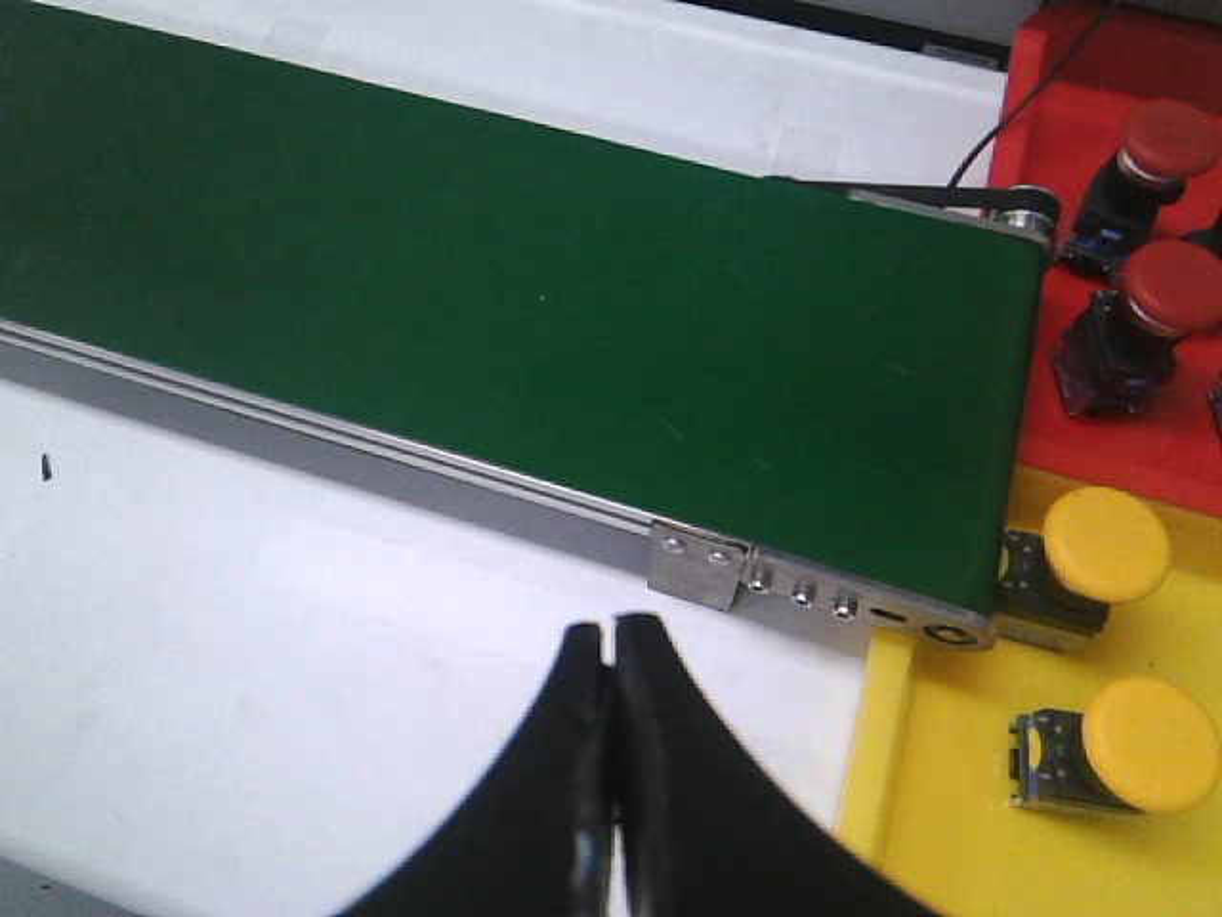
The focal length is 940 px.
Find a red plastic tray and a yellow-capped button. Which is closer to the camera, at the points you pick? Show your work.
Red plastic tray: pixel (1148, 56), depth ≈ 45.5 cm
Yellow-capped button: pixel (1152, 744), depth ≈ 26.9 cm
Depths: 26.9 < 45.5
Closer to the camera: yellow-capped button
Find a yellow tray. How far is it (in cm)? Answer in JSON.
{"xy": [927, 812], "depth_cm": 33.3}
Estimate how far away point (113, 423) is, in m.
0.409
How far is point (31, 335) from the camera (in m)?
0.348
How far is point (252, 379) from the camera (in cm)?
33.6
